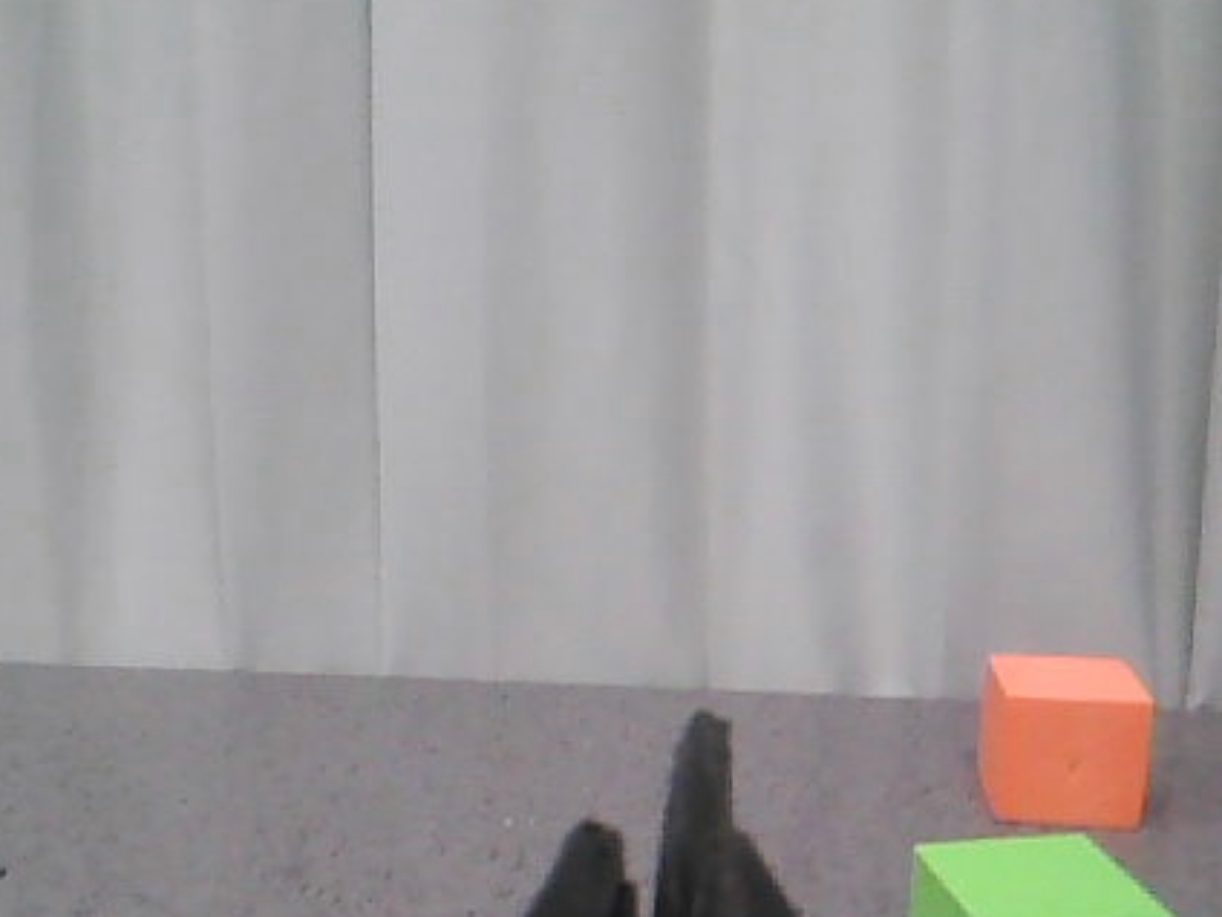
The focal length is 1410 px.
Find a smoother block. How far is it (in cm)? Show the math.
Pixel: (1064, 722)
Edges: (982, 734), (1149, 746)
Apparent size = √((1149 - 982)² + (746 - 734)²) = 167 px
True size ≈ 7.1 cm
Distance from the camera = focal length × true size / apparent size = 1410 × 7.1 / 167 = 59.9 cm
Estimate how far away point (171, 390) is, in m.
0.770
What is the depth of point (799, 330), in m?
0.740
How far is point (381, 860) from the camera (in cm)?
58.1
